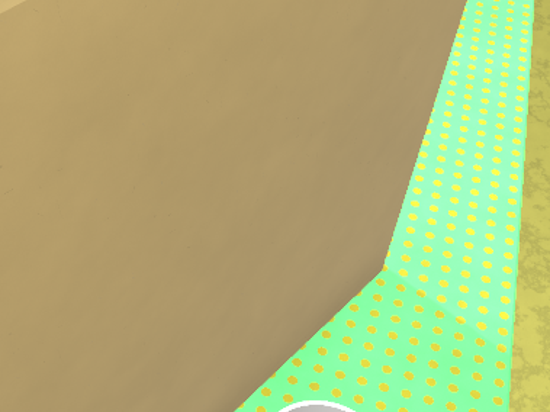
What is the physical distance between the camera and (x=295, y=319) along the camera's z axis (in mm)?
783

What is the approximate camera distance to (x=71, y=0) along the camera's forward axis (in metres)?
0.365

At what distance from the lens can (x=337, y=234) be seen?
75.2cm

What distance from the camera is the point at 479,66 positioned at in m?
1.112

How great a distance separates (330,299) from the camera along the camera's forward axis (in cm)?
82.5

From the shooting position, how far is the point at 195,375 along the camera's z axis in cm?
67.8
